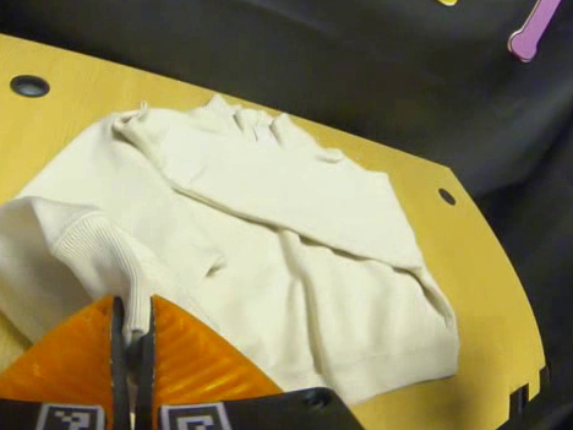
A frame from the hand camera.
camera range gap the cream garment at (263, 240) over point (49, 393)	31.6 cm
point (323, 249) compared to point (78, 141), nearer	point (78, 141)
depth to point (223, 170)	43.3 cm
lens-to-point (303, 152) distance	55.6 cm
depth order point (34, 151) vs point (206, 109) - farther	point (206, 109)
